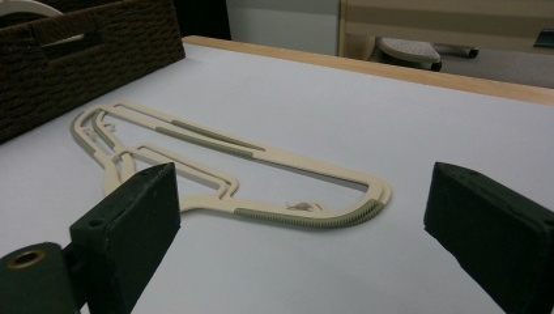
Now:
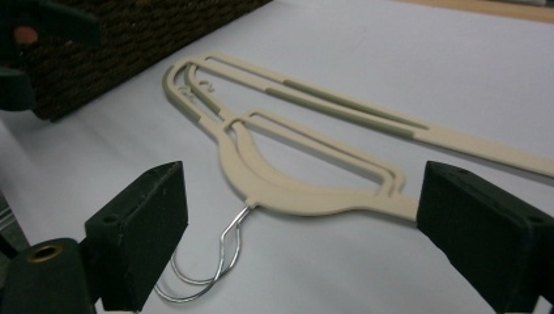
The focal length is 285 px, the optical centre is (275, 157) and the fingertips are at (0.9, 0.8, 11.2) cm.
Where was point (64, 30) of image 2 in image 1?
out of view
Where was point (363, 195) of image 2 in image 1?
[202, 198]
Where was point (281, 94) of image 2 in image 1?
[167, 131]
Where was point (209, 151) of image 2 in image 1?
[98, 176]
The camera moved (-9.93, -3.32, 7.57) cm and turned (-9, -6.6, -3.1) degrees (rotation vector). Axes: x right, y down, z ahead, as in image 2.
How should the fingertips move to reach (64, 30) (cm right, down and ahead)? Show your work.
Match in image 1: out of view, so can't triangulate
Depth ≈ 22.1 cm
Right of the camera ≈ -16.6 cm
Down from the camera ≈ -10.0 cm
Offset = (right, down, depth) - fingertips = (-16.6, -10.0, 22.1) - (0.9, 0.8, 11.2) = (-17.5, -10.8, 10.9) cm
Between the fingers? no
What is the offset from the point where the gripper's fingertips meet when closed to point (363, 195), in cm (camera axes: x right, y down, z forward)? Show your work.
Match in image 1: (202, 198)
Lens distortion: small
With the camera's turn undone = (202, 198) rotated by (9, 6.6, 3.1) degrees = (236, 150)
Shift in x = 236 - 363 = -127 px
Pixels from centre = 236 - 275 = -39 px
Depth = (focal length · move right - pixels from centre · move ahead) / shift = (285 · (-9.93) - (-39) · 7.57) / (-127) = (-2830.05 - (-295.23)) / (-127) = -2534.82 / (-127) = 20.0 cm
Right of the camera = (x - centre x) · depth / focal length = (363 - 275) · 20.0 / 285 = 6.2 cm
Down from the camera = (y - centre y) · depth / focal length = (195 - 157) · 20.0 / 285 = 2.7 cm
Offset = (right, down, depth) - fingertips = (6.2, 2.7, 20.0) - (0.9, 0.8, 11.2) = (5.3, 1.9, 8.8) cm
Between the fingers? no
